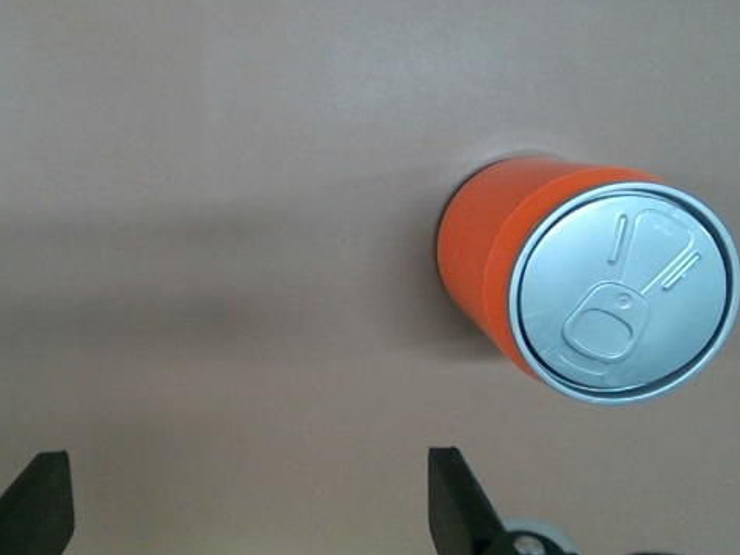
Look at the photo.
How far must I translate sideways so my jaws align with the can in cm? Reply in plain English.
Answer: Looks like 22.9cm right.
